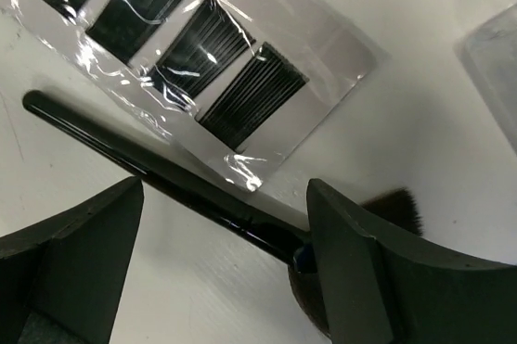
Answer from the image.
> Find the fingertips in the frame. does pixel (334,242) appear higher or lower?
Lower.
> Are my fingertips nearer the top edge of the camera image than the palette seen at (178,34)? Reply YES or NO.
NO.
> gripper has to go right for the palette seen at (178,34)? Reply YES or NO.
NO.
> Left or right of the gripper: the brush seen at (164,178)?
Left.
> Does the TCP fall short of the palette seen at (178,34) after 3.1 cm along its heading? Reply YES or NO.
YES.
